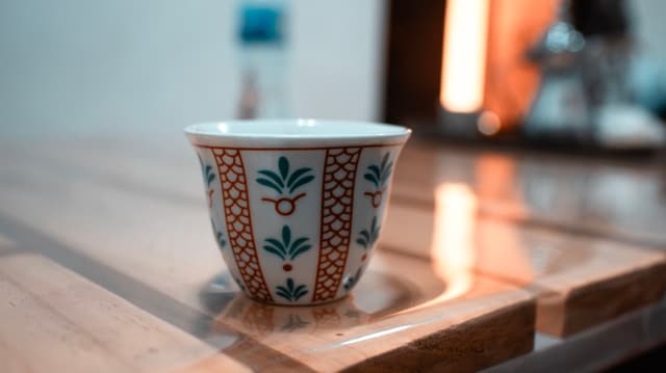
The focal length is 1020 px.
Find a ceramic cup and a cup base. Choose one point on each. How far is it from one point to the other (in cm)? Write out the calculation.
Ceramic cup: pixel (298, 201), depth ≈ 30.1 cm
Cup base: pixel (295, 304), depth ≈ 31.2 cm
Difference across the image ≈ 3.2 cm
Depth difference = 31.2 − 30.1 = 1.1 cm
Straight-line distance = √(difference across the image² + depth difference²) = √(3.2² + 1.1²) = 3.4 cm
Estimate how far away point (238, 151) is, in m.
0.30
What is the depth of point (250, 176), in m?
0.30
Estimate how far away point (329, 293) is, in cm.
31.5
